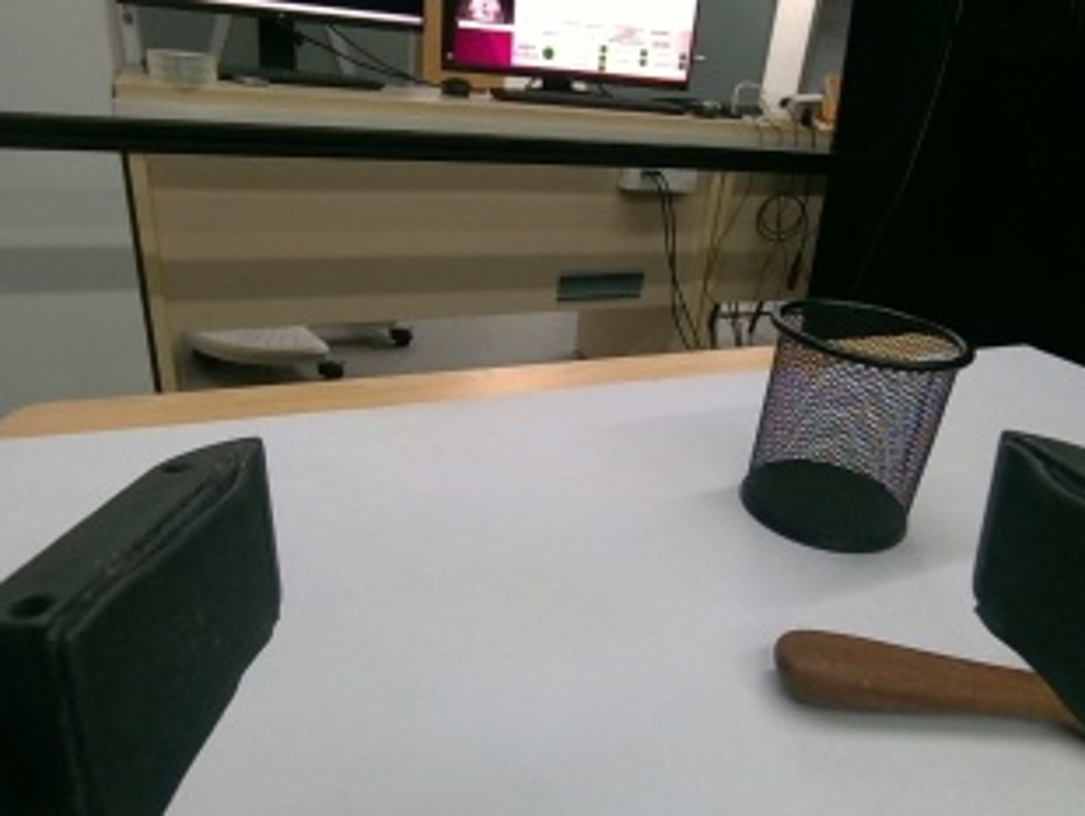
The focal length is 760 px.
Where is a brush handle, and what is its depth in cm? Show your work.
Location: (904, 674)
Opposite edges: (925, 713), (930, 654)
Apparent span = √((930 − 925)² + (713 − 654)²) = 59 px
Physical span ≈ 2.1 cm
Depth = focal length × physical span / apparent span = 760 × 2.1 / 59 = 27.1 cm
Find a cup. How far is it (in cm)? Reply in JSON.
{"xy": [848, 422], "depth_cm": 33.4}
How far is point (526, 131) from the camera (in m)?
1.440
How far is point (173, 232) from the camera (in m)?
1.303
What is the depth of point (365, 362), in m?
2.096
